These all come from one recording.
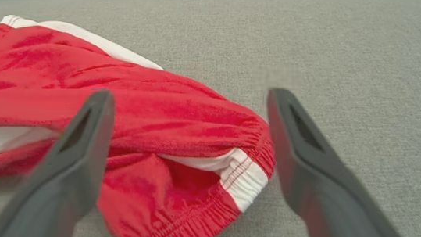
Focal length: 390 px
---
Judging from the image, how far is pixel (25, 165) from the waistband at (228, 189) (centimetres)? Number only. 13.0
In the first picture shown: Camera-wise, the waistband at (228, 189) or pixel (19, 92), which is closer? waistband at (228, 189)
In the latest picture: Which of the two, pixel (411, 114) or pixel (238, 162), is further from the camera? pixel (411, 114)
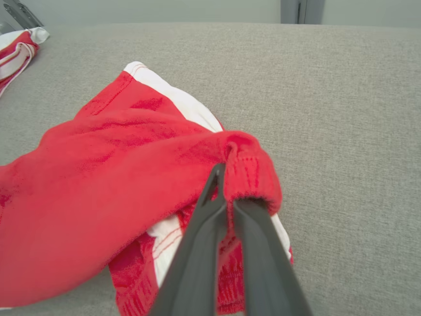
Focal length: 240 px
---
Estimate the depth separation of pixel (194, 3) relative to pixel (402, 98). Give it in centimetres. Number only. 45.8
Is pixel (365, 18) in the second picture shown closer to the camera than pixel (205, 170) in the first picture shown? nope
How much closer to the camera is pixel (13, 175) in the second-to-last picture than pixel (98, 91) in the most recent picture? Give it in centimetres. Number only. 4.4
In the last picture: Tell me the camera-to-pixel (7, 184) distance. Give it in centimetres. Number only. 24.5
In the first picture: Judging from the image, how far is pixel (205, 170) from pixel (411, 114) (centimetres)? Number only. 18.8
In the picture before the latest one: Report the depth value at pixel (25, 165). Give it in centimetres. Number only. 24.1
